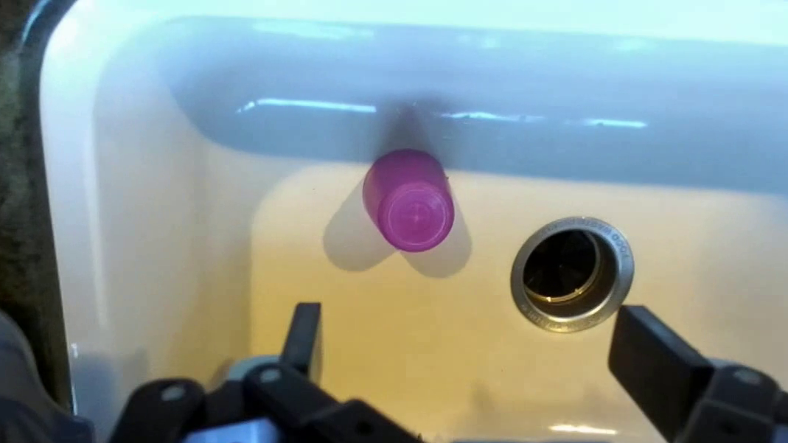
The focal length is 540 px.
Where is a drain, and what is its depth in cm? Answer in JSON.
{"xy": [573, 266], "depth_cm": 51.6}
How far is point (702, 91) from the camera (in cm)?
43.7
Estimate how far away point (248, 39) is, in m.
0.391
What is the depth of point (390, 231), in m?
0.404
